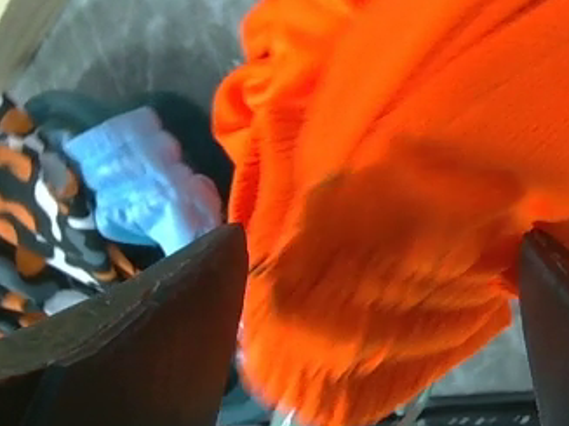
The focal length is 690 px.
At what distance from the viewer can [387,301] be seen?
0.467ft

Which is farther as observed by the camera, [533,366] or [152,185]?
[152,185]

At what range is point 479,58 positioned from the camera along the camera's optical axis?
0.128 m

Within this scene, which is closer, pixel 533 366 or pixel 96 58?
pixel 533 366

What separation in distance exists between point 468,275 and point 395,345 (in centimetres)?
2.2

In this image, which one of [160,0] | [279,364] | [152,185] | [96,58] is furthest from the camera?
[96,58]

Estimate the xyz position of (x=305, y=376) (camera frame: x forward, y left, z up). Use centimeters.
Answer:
(15.2, -0.5, -3.5)

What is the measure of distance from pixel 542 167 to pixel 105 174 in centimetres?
28.1

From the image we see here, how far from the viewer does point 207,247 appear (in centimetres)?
13.1

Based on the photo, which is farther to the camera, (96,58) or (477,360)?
(96,58)

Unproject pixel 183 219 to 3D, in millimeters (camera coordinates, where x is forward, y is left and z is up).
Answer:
(372, 51, -3)

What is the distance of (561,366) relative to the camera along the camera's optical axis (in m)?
0.102

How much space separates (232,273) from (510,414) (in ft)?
1.106

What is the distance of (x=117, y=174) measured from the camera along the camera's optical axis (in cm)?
36.8

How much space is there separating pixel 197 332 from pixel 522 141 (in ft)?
0.230

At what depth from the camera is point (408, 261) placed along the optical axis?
0.136 m

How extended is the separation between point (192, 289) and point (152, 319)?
1.7 cm

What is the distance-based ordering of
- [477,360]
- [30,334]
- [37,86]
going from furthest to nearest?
[37,86]
[477,360]
[30,334]

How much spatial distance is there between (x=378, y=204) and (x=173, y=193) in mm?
243

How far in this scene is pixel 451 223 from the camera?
13.4 cm

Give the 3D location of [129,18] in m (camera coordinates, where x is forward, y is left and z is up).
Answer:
(0.484, 0.105, 0.134)

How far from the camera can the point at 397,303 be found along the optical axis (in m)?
0.143

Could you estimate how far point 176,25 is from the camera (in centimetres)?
45.2
